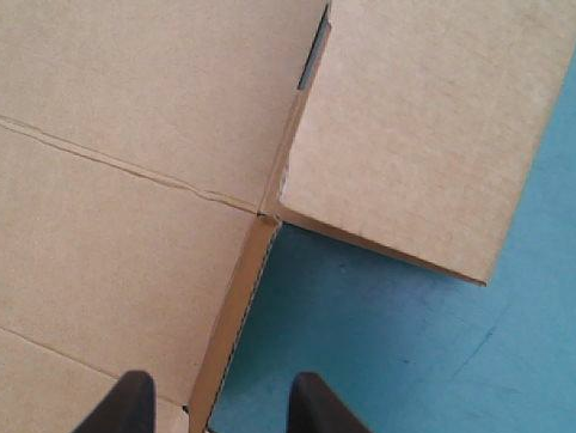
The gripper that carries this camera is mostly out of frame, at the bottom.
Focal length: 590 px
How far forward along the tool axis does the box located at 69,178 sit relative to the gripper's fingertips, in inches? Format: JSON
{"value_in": 7.5}
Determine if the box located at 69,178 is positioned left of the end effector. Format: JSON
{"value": true}
